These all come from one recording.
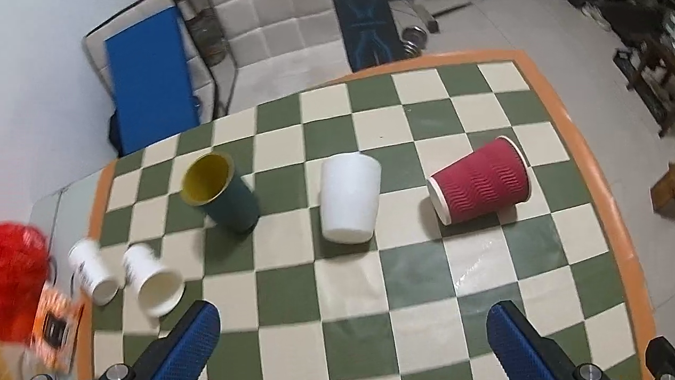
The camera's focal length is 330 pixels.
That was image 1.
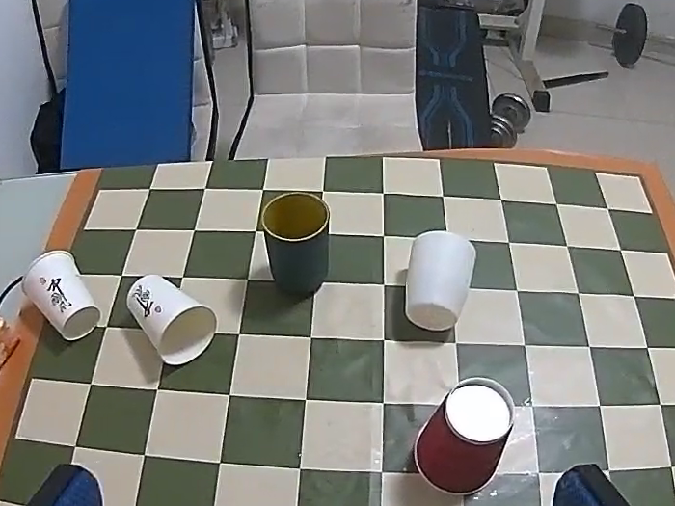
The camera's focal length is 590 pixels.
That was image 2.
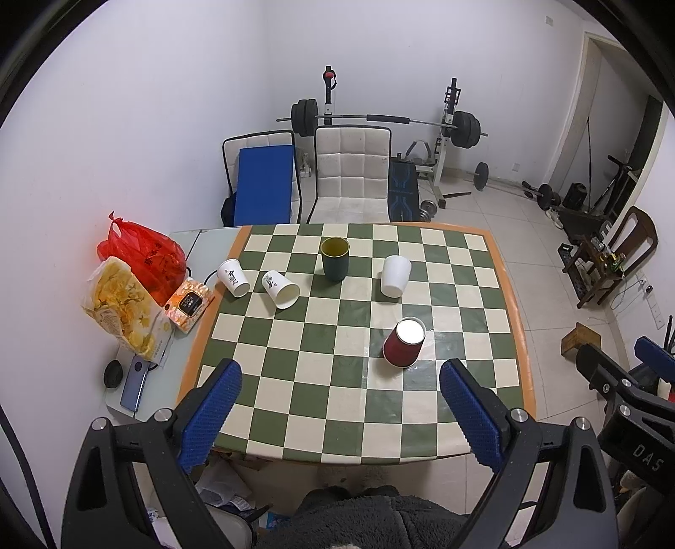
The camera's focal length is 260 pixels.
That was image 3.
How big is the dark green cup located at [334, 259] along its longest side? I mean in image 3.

about 12.0 centimeters

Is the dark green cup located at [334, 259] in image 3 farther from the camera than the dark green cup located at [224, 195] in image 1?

yes

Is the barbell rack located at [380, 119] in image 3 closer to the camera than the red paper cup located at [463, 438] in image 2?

no

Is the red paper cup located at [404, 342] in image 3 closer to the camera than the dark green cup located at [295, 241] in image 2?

yes

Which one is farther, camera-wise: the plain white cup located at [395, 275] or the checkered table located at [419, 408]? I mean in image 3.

the plain white cup

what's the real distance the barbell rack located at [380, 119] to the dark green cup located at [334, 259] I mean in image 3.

about 167.4 centimeters

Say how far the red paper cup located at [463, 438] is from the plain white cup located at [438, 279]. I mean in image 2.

about 20.0 centimeters

